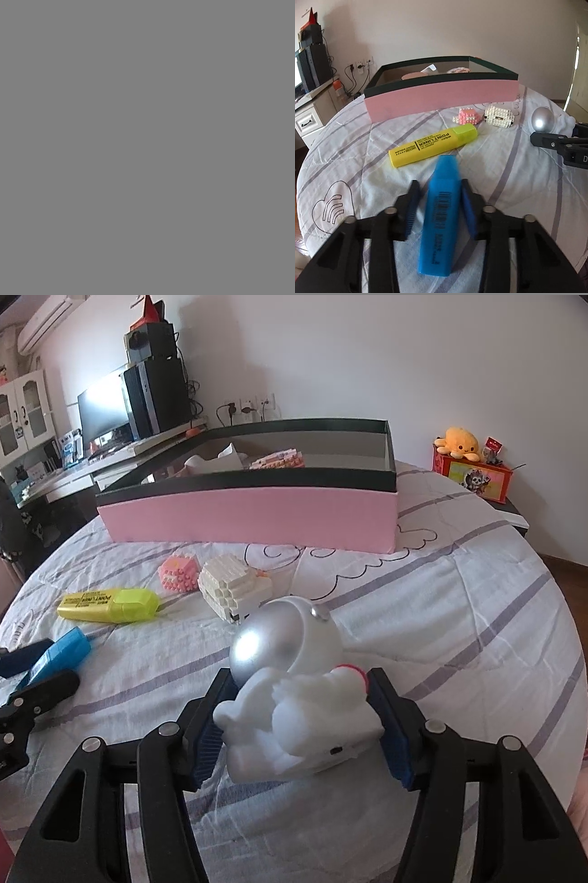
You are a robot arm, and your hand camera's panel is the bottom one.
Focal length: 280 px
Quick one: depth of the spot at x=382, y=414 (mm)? 1010 mm.
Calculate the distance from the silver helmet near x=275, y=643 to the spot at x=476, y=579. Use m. Approximately 0.139 m.
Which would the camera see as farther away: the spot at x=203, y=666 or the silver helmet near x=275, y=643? It would be the spot at x=203, y=666.
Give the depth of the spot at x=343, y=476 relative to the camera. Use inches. The spot at x=343, y=476 sits about 6.3 in away.
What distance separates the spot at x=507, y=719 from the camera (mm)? Roughly 86 mm from the viewpoint.
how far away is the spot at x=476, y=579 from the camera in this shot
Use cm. Approximately 15.2 cm.
